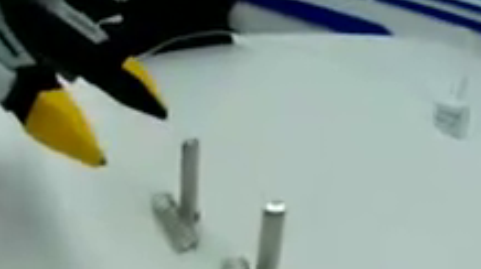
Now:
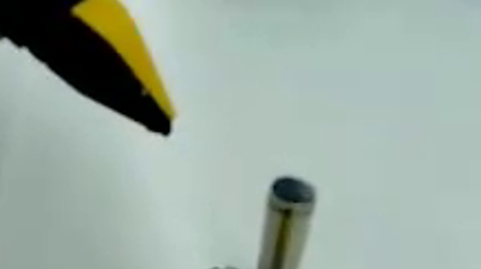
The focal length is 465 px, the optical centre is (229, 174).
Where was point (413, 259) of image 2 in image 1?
[264, 192]
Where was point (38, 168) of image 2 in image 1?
[62, 171]
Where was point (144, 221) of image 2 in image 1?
[126, 187]
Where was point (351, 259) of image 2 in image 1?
[231, 193]
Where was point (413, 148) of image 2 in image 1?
[267, 149]
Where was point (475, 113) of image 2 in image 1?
[312, 130]
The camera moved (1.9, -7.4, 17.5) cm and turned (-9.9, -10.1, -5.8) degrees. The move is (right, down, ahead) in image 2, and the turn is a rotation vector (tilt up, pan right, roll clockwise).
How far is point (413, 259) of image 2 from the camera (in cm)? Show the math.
Match in image 1: (264, 192)
Lens distortion: too large to triangulate
Estimated depth: about 16.9 cm
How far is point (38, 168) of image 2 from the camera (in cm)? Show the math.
Match in image 1: (62, 171)
Lens distortion: too large to triangulate
Estimated depth: about 19.7 cm
